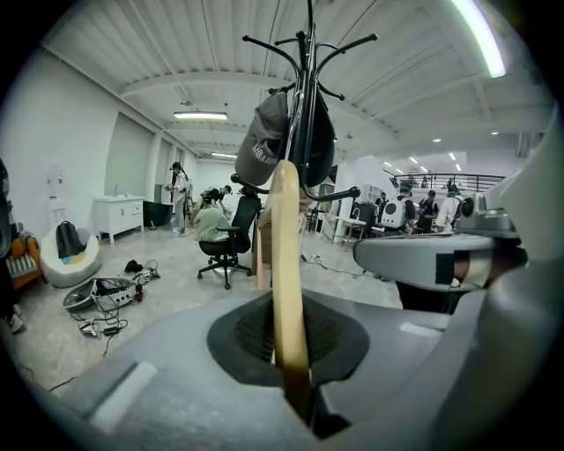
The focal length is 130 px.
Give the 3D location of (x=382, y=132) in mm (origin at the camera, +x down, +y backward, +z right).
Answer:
(-1936, -2066, 2095)

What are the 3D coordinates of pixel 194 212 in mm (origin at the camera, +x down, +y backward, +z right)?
(-337, -3335, -2450)

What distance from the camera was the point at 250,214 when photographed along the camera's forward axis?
1559 mm

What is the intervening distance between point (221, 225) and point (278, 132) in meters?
1.528

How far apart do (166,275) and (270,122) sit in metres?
1.951

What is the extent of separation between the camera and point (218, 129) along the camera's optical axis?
3.075 m

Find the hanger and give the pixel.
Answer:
(287, 281)

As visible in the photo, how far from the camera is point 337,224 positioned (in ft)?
12.650

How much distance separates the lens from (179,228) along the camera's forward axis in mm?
2827

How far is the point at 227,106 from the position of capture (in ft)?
7.249

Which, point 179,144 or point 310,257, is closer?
point 310,257

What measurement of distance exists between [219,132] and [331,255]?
4.534 meters

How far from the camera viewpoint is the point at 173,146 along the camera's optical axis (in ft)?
11.453

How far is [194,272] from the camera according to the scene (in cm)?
151.7

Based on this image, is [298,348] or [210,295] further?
[210,295]

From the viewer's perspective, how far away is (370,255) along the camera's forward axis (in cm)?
9.3

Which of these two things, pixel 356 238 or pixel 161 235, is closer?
pixel 161 235

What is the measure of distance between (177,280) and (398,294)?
300.4 centimetres
